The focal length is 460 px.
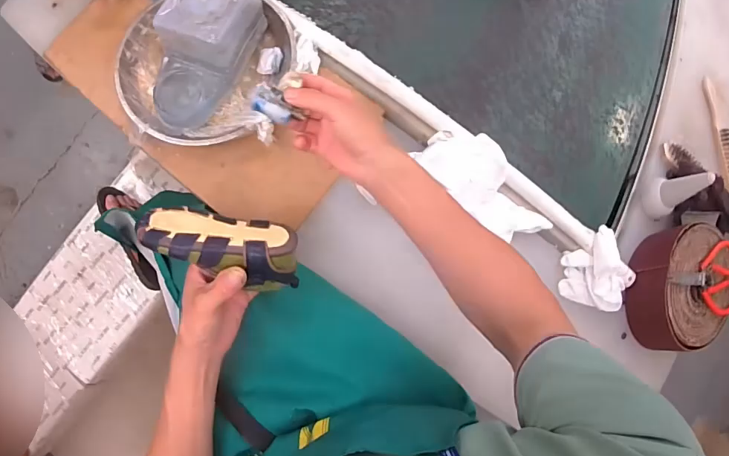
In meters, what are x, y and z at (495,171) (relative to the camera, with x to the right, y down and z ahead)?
(0.177, -0.070, 0.593)

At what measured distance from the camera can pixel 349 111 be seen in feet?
1.368

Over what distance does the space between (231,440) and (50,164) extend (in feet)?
4.073

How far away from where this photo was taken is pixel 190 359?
41.2 cm

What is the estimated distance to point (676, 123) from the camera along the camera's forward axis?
2.268ft

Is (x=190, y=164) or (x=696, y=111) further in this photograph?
(x=696, y=111)

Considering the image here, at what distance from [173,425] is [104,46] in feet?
1.700

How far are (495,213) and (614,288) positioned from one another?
0.717ft

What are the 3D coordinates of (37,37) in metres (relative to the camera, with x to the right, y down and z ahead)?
(-0.501, -0.277, 0.522)

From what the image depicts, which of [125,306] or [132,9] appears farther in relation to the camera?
[125,306]

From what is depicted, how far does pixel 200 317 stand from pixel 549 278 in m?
0.467

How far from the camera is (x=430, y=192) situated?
1.404 feet

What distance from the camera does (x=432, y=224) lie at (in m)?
0.432

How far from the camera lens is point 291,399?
1.461 feet

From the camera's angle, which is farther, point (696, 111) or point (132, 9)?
point (696, 111)

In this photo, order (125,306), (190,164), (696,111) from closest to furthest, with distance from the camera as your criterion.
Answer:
1. (190,164)
2. (696,111)
3. (125,306)

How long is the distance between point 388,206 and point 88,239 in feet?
2.667

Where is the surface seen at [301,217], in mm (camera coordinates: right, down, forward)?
(-81, -14, 588)

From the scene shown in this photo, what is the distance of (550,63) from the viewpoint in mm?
730

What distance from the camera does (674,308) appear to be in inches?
20.84

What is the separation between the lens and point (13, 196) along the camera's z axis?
118.4 cm

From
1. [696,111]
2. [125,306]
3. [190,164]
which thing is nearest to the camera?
[190,164]

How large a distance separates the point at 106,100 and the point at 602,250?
0.727 meters
